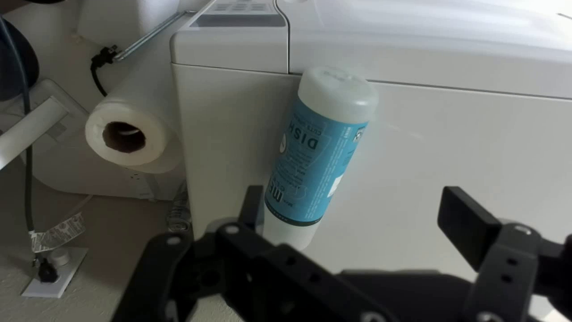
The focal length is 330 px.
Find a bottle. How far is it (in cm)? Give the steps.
Position in the image: (318, 161)
Opposite edges: (280, 145), (346, 168)
Size in the image = sqrt((346 - 280)^2 + (168 - 145)^2) = 70 px
True size: about 5.9 cm
Distance from the camera = focal length * true size / size in the image = 330 * 5.9 / 70 = 27.8 cm
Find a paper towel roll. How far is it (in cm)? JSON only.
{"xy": [130, 134], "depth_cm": 36.5}
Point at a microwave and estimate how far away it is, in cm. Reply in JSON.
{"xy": [447, 147], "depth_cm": 31.4}
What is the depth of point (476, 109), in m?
0.289
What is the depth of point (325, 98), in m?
0.234
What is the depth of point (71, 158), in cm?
73.6
